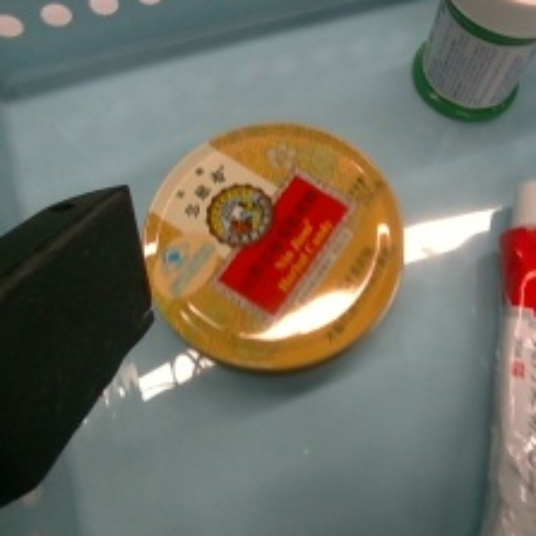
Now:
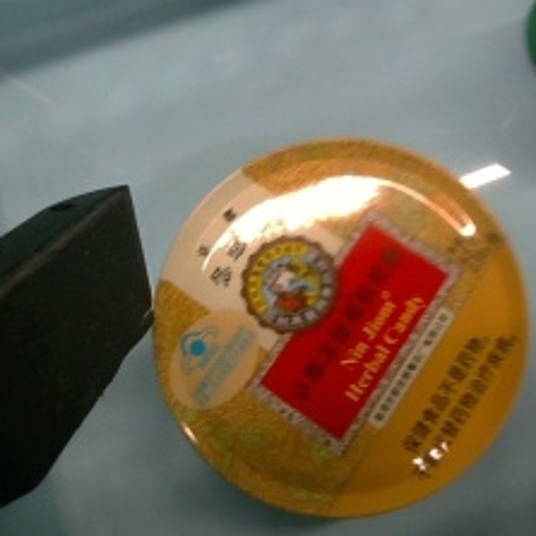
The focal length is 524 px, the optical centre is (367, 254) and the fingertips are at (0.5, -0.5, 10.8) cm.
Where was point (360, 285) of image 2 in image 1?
[288, 215]
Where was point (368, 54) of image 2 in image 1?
[301, 83]
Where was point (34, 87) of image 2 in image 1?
[54, 104]
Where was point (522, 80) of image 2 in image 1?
[412, 102]
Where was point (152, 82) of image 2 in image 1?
[142, 100]
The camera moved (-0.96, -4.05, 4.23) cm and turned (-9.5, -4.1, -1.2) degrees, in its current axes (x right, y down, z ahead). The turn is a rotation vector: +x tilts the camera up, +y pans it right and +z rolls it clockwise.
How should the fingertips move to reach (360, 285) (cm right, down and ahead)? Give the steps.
In image 1: (288, 215)
Lens distortion: small
Without the rotation = (288, 215) rotated by (9.5, 4.1, 1.2) degrees = (326, 125)
Shift in y = 125 − 285 = -160 px
Pixels from centre = 125 − 254 = -129 px
Depth = (focal length × move down − pixels from centre × move ahead) / shift = (524 × (-4.05) − (-129) × 4.23) / (-160) = (-2122.2 − (-545.67)) / (-160) = -1576.53 / (-160) = 9.9 cm
Right of the camera = (x − centre x) × depth / focal length = (360 − 367) × 9.9 / 524 = -0.1 cm
Down from the camera = (y − centre y) × depth / focal length = (285 − 254) × 9.9 / 524 = 0.6 cm
Offset = (right, down, depth) − fingertips = (-0.1, 0.6, 9.9) − (0.5, -0.5, 10.8) = (-0.6, 1.1, -0.9) cm
Between the fingers? yes
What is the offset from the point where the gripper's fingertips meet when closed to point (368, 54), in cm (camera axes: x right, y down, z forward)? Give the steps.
In image 1: (301, 83)
Lens distortion: small
Without the rotation = (301, 83) rotated by (9.5, 4.1, 1.2) degrees = (340, -19)
Shift in y = -19 − 54 = -73 px
Pixels from centre = -19 − 254 = -273 px
Depth = (focal length × move down − pixels from centre × move ahead) / shift = (524 × (-4.05) − (-273) × 4.23) / (-73) = (-2122.2 − (-1154.79)) / (-73) = -967.41 / (-73) = 13.3 cm
Right of the camera = (x − centre x) × depth / focal length = (368 − 367) × 13.3 / 524 = 0.0 cm
Down from the camera = (y − centre y) × depth / focal length = (54 − 254) × 13.3 / 524 = -5.1 cm
Offset = (right, down, depth) − fingertips = (0.0, -5.1, 13.3) − (0.5, -0.5, 10.8) = (-0.5, -4.6, 2.5) cm
Between the fingers? no
